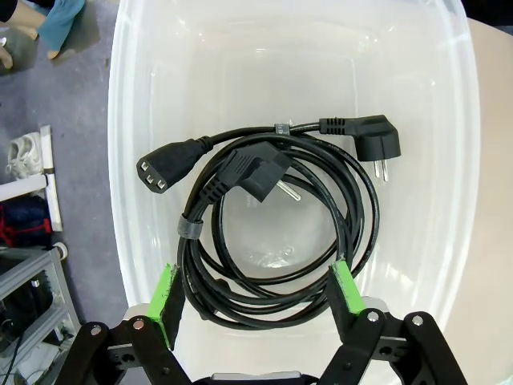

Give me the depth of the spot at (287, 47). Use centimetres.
Its depth is about 22.6 cm.
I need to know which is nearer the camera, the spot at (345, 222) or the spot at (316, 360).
Looks like the spot at (345, 222).
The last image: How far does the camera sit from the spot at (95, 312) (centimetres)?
Depth: 127.6 cm.
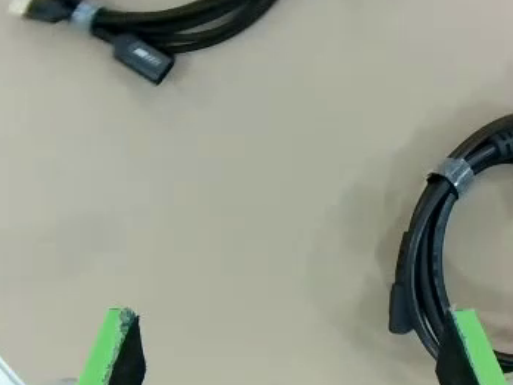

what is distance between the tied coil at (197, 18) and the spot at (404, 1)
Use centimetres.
Somewhere around 11.3 cm.
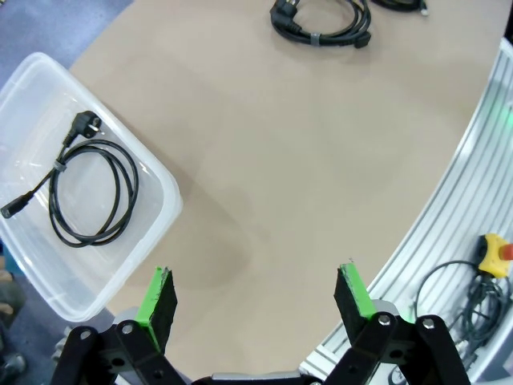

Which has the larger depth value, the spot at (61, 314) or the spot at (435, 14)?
The farther one is the spot at (435, 14).
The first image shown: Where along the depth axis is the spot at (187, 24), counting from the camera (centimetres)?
I'd say 20.2 cm.
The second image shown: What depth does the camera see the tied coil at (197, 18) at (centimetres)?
It's roughly 27.1 cm from the lens.
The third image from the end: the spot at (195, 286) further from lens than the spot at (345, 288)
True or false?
true
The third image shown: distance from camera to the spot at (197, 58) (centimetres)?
Looks like 39.9 cm.
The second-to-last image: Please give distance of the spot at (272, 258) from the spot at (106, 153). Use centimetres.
My estimate is 11.1 cm.
